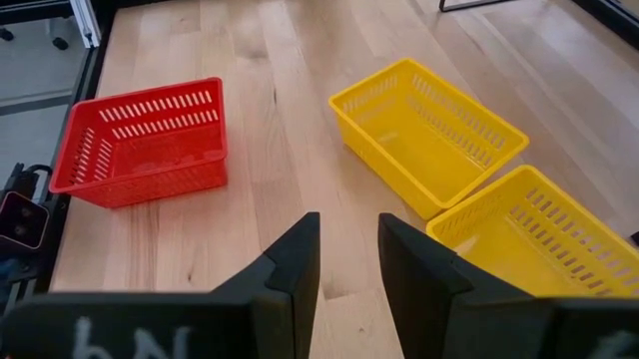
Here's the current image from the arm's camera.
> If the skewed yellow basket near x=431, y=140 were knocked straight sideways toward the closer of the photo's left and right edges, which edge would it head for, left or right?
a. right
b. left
a
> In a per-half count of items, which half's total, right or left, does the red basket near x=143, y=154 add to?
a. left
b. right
a
